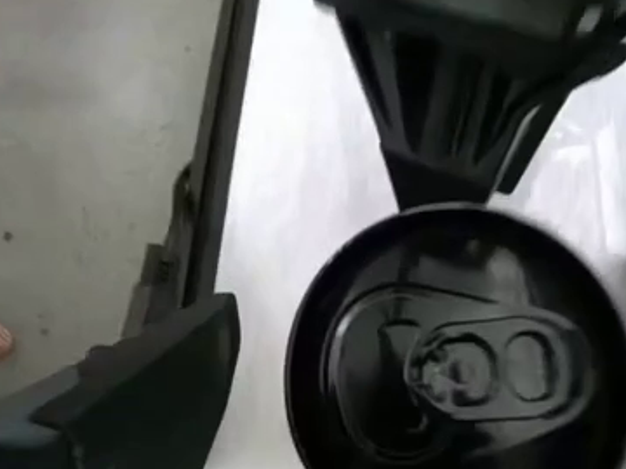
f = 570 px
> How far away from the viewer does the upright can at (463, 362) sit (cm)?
8.6 cm, roughly.
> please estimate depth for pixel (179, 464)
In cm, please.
8.6 cm, roughly.
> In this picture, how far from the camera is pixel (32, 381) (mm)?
Looks like 1031 mm.
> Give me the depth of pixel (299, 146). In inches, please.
Close to 10.8 in.
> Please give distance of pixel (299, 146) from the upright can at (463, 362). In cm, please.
Roughly 20.1 cm.
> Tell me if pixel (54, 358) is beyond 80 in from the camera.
nope
